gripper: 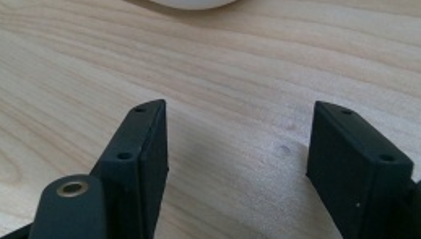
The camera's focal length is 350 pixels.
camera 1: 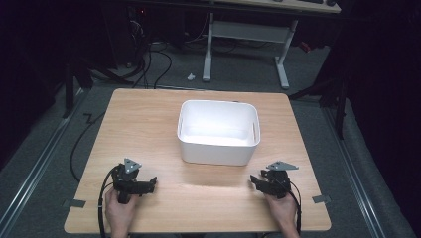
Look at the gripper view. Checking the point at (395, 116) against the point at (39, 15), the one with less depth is the point at (395, 116).
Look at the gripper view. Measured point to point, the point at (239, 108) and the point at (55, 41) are 81mm apart.
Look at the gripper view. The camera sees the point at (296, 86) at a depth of 124mm.
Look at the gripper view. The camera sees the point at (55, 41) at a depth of 143mm.
